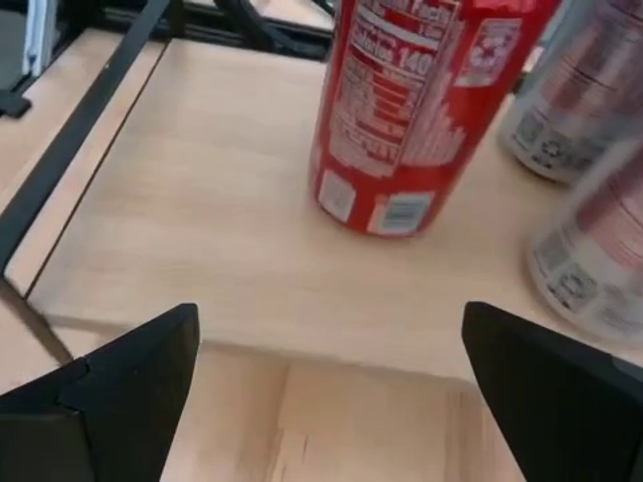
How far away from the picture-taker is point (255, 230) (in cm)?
19.1

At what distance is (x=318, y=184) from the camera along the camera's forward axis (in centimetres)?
20.0

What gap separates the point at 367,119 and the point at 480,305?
0.281ft

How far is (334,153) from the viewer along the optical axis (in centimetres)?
18.2

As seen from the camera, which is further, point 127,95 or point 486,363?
point 127,95

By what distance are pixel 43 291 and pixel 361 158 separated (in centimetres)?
13.3

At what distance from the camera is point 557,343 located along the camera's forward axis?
8.2 cm

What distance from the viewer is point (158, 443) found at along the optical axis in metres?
0.081

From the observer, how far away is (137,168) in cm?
20.1

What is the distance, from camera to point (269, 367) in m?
0.303

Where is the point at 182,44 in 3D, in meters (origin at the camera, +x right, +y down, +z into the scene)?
(-0.087, -0.123, 0.265)

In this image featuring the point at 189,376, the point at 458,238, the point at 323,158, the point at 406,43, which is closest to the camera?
the point at 189,376

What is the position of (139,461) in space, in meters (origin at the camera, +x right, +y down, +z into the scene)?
(-0.032, 0.039, 0.073)

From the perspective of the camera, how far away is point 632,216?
15.7cm

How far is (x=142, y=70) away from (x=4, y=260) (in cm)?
15.4

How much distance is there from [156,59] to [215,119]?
0.063 m

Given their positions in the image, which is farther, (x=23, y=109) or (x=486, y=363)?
(x=23, y=109)

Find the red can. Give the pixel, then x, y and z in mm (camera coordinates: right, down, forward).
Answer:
(413,113), at (32, -45, 153)
